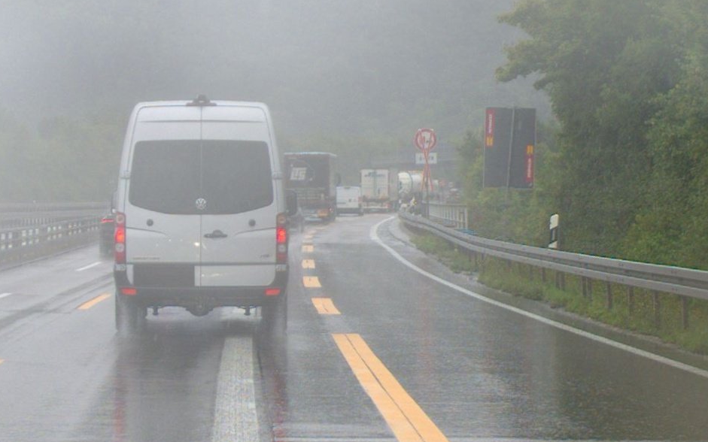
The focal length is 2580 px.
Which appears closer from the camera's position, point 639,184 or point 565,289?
point 565,289

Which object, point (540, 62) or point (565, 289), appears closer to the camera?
point (565, 289)

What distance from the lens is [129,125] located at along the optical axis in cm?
2807

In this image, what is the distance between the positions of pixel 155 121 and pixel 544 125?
36501mm

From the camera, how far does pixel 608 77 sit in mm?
62245

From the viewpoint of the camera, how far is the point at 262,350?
84.9ft

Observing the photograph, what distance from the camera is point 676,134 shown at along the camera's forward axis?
181ft

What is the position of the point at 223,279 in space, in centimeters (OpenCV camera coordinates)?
(-143, 64, 2811)

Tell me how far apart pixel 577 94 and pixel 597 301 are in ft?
102

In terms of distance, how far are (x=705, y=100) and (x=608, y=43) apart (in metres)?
8.58

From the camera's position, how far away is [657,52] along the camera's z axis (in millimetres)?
57863

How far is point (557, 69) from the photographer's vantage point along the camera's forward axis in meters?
63.5

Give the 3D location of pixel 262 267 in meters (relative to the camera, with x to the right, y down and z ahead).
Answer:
(-1.00, 0.50, 28.09)

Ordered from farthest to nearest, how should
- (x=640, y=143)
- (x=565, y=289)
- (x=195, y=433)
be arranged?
(x=640, y=143), (x=565, y=289), (x=195, y=433)

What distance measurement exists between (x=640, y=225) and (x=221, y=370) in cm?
3345

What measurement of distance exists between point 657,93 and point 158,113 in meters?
32.7

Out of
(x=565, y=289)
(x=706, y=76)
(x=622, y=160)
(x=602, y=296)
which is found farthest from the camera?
(x=622, y=160)

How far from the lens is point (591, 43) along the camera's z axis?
62.3 m

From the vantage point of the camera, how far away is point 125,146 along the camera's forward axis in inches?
1106

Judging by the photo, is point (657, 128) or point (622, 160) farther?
point (622, 160)

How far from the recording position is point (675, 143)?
56.7 metres

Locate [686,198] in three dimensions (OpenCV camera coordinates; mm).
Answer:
(6864, -450, 53622)

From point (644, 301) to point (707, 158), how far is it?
21354 millimetres
